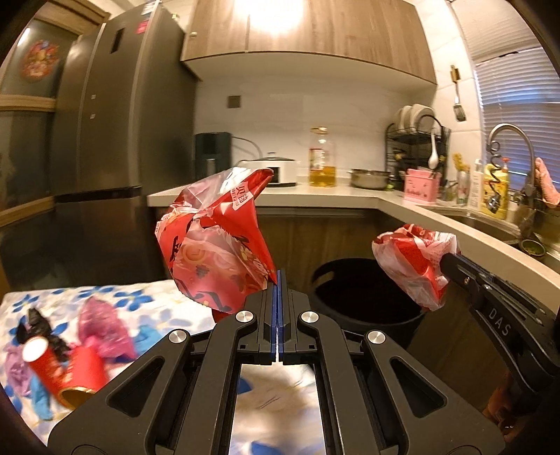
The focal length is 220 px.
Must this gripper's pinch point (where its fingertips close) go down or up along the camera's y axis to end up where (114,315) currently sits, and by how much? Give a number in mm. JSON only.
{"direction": "down", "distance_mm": 100}

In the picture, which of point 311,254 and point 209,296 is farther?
point 311,254

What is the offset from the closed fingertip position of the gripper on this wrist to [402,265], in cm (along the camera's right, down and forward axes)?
(10.3, 0.1, 2.2)

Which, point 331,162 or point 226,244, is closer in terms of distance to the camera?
point 226,244

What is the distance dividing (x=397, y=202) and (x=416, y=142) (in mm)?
749

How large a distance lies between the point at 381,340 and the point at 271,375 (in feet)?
0.810

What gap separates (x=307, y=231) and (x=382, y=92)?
1.207 meters

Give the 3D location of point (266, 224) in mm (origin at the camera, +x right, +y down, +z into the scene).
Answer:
(-46, 7, 864)

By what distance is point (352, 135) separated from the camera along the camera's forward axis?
1294 mm

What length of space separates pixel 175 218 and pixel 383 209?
78.5cm

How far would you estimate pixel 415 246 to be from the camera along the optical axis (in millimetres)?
146

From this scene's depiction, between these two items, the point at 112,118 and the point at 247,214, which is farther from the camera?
the point at 112,118

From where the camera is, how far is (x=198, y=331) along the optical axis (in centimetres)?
31.8

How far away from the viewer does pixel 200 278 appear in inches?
4.50

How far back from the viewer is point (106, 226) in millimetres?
720

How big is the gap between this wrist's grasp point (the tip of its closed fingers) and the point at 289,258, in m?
0.782

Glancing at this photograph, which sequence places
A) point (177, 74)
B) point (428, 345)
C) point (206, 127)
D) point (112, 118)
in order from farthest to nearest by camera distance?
point (206, 127) → point (177, 74) → point (112, 118) → point (428, 345)

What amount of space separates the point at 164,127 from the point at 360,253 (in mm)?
1122

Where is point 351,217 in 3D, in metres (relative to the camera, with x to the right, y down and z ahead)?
(0.311, -0.021, 0.861)

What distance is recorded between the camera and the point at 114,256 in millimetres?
758

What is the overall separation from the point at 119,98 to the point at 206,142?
0.563 metres

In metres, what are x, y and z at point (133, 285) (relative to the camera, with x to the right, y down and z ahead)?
(-0.359, 0.156, 0.424)

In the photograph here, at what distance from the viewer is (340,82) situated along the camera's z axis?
3.906 ft

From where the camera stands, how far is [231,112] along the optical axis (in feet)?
4.111

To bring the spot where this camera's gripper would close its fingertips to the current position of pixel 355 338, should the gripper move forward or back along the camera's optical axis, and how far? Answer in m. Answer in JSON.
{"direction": "back", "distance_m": 0.056}

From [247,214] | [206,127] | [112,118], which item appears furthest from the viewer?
[206,127]

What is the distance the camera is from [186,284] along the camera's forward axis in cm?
11.5
